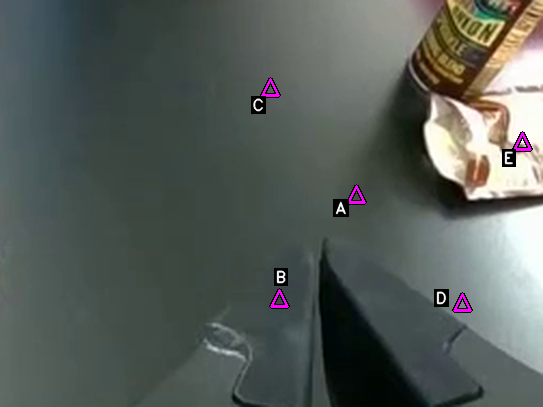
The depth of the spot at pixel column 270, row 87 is 373 millimetres.
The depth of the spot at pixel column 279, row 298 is 84 millimetres.
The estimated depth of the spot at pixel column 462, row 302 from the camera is 330 millimetres.
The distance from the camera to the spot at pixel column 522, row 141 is 403 millimetres.
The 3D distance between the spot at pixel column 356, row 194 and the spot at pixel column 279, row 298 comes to 267 millimetres.
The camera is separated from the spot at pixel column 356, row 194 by 348 millimetres.
